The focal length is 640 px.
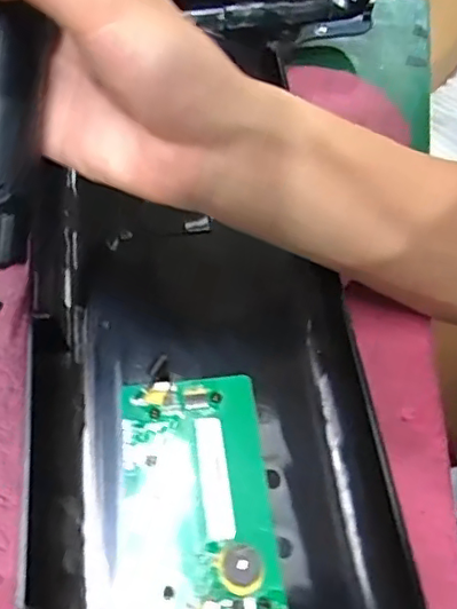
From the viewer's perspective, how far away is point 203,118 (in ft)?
0.728

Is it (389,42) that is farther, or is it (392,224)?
(389,42)

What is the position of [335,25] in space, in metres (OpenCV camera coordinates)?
(0.066, -0.175, 0.402)

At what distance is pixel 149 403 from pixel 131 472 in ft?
0.102

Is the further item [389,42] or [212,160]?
[389,42]

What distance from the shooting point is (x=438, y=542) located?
0.278 meters

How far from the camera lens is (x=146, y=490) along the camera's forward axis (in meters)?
0.276

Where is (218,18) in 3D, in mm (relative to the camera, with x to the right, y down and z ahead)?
(-7, -189, 415)

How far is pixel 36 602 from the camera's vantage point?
248 millimetres

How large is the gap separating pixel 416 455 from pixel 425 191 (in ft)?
0.371

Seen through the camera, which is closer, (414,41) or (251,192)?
(251,192)

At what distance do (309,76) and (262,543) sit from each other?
0.910ft

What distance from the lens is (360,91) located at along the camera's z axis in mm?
401

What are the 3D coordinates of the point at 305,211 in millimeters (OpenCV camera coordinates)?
(29, -37, 256)

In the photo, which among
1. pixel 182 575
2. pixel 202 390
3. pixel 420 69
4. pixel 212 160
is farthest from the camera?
pixel 420 69

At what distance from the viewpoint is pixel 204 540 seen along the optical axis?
0.267 metres

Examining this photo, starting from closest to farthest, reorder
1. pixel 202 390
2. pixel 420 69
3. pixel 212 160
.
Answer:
1. pixel 212 160
2. pixel 202 390
3. pixel 420 69

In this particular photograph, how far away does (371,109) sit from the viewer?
0.400 m

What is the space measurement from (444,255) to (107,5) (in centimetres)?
17.5

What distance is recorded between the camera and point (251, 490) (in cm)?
27.8

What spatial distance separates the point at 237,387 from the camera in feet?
0.974

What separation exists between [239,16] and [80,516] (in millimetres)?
323

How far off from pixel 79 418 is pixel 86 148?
124mm
